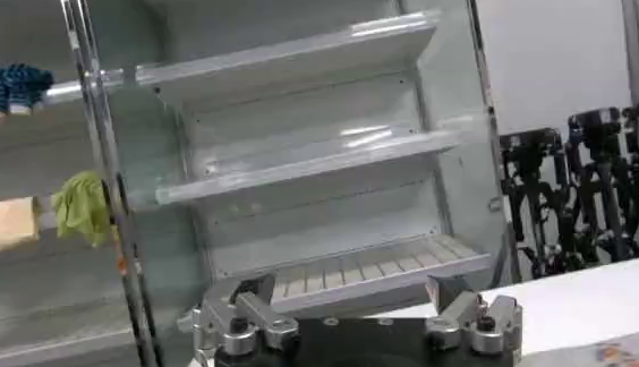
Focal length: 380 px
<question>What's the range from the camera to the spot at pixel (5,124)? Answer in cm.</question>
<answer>Roughly 109.1 cm.</answer>
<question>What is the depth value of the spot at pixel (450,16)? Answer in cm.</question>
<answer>Roughly 103.0 cm.</answer>
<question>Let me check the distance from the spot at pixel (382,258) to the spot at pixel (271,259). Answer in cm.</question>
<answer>Roughly 43.0 cm.</answer>
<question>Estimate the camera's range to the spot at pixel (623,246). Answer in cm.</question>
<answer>Roughly 116.0 cm.</answer>
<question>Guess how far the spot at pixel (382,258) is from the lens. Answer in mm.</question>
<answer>Roughly 1253 mm.</answer>
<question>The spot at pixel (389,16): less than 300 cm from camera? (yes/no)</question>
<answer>Yes.</answer>
